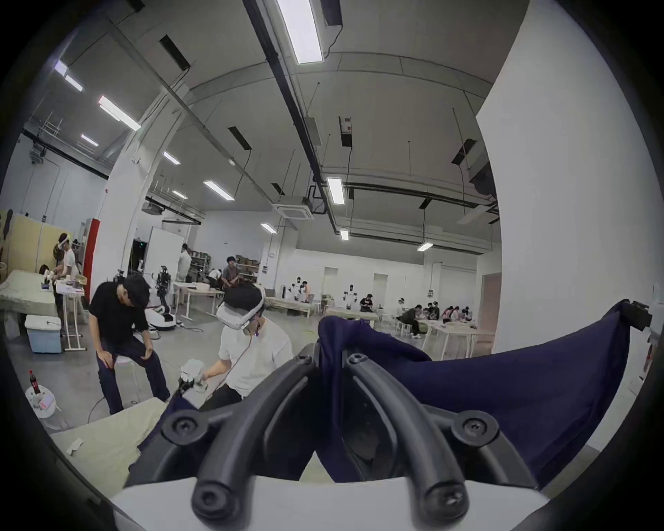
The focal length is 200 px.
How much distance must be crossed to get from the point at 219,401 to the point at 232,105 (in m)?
5.90

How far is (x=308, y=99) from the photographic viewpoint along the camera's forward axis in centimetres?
347.3

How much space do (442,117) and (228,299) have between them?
5.28 metres

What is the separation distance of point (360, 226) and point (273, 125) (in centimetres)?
654.7

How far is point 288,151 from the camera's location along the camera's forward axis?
18.245ft

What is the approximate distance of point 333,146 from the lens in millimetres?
5132

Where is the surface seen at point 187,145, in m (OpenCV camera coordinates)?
(-5.187, -4.343, 4.886)

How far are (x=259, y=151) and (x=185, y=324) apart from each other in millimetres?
5618

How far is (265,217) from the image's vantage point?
9811 millimetres

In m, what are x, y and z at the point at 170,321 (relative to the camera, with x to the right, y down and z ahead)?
(-2.984, 1.024, 2.733)

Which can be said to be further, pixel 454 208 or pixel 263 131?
pixel 454 208

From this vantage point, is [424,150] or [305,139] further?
[424,150]

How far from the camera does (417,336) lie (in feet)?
20.07

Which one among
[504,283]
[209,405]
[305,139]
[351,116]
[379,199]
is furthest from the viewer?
[379,199]

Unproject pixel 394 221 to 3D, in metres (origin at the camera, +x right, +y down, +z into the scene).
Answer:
(3.195, -2.346, 9.746)

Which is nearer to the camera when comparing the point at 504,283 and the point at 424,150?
the point at 504,283

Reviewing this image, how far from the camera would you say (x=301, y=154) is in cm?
570.3

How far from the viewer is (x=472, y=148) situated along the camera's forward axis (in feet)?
12.50

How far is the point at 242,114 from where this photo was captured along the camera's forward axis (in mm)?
3885

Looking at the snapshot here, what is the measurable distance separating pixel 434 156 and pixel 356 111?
103.04 inches

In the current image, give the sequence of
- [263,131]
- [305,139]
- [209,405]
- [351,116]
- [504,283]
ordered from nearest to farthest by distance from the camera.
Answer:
1. [209,405]
2. [504,283]
3. [305,139]
4. [351,116]
5. [263,131]

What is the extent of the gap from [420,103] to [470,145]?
1.90 meters

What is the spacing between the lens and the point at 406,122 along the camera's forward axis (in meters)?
3.74
